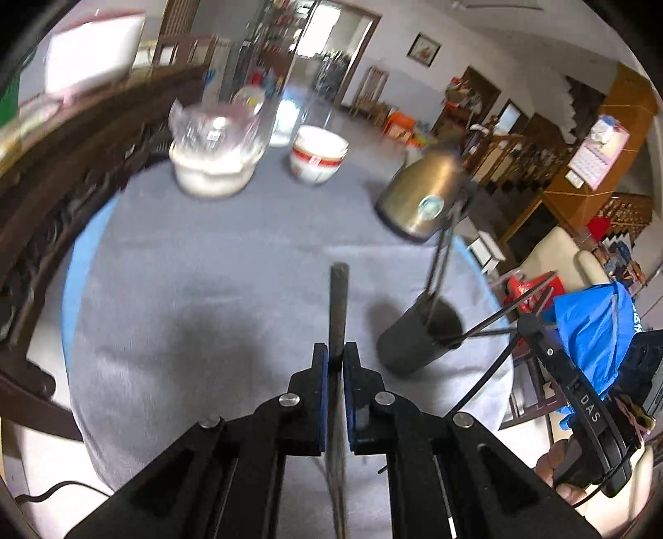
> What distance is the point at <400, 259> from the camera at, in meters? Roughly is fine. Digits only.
0.50
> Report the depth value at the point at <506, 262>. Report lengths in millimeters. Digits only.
1906
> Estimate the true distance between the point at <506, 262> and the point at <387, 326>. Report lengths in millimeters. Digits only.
2160
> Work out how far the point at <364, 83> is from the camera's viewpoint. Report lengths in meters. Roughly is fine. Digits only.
3.30
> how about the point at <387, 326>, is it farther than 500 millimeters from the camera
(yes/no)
no
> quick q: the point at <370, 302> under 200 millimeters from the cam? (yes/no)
no
